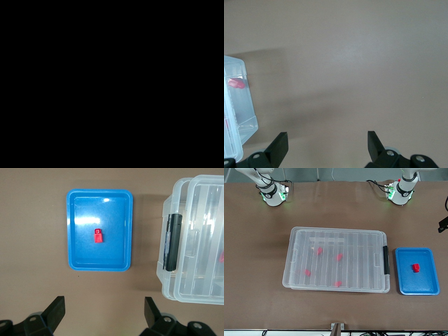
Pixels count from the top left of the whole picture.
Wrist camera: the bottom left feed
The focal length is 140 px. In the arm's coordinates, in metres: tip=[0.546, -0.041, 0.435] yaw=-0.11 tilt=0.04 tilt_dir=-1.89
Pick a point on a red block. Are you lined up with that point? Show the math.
Red block: pixel (98, 235)
Where the gripper would land: (111, 254)
Error right in the image ≈ -0.051 m
Error up in the image ≈ 0.084 m
Image right, in the arm's axes = (cos(yaw), sin(yaw)) = (cos(-0.11), sin(-0.11)) = (0.994, -0.110)
Image up, in the arm's axes = (-sin(yaw), cos(yaw)) = (0.110, 0.994)
Move = error right × image right + error up × image up = -0.051 × (0.994, -0.110) + 0.084 × (0.110, 0.994) = (-0.041, 0.089) m
Target = tip + move = (0.546, -0.041) + (-0.041, 0.089) = (0.505, 0.048) m
Distance to move = √((-0.041)² + 0.089²) = 0.098 m
Lined up (within 0.02 m)? 0.098 ≥ 0.02, so no
